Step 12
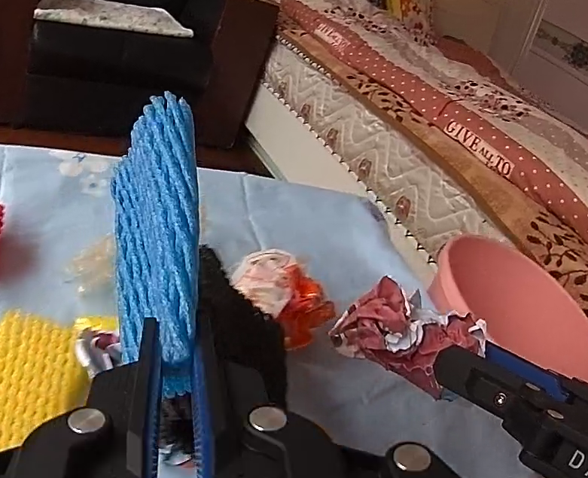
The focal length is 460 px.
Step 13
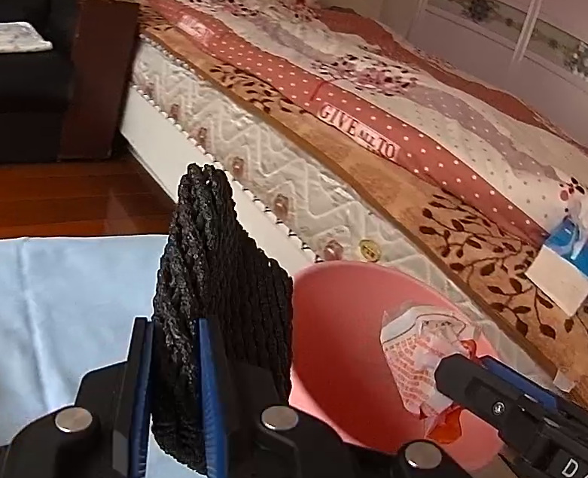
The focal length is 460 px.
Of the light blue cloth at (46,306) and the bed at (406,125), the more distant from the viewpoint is the bed.
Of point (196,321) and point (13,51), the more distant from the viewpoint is point (13,51).
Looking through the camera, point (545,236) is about 67.8 cm away.
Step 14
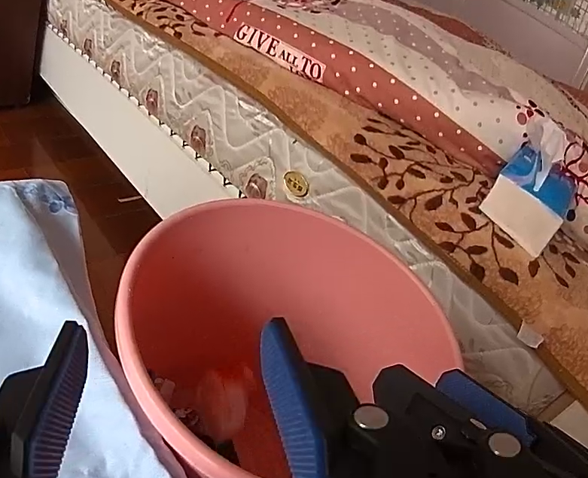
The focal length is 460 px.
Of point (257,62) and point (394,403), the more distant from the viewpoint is point (257,62).
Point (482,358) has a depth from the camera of 54.3 cm.
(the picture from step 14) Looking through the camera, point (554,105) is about 74.5 cm away.
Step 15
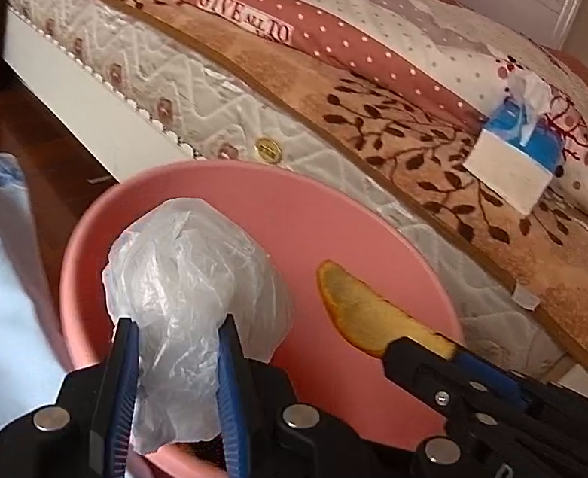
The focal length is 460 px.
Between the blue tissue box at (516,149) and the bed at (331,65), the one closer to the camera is the blue tissue box.
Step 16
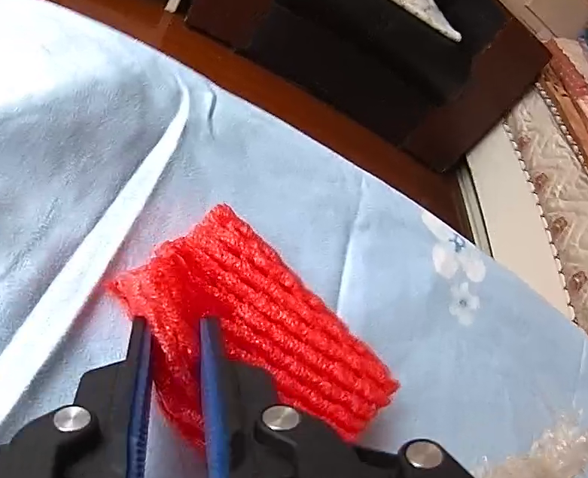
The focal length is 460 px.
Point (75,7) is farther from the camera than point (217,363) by 88.6 cm.
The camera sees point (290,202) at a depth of 18.9 cm.
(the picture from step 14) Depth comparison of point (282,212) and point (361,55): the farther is point (361,55).
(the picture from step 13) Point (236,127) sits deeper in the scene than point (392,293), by 53.9 cm.
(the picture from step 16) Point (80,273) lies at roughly 12.8 cm from the camera.
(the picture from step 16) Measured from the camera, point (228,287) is 13.4 cm away.
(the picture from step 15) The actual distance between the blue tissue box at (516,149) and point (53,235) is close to 85.9 cm.
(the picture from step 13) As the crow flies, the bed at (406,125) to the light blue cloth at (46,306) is 66.2 cm.
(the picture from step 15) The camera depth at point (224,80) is 64.9 cm.
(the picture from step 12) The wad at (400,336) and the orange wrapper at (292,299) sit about 9.0 cm from each other.
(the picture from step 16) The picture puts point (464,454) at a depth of 18.2 cm.
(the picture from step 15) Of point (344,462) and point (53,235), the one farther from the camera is point (53,235).
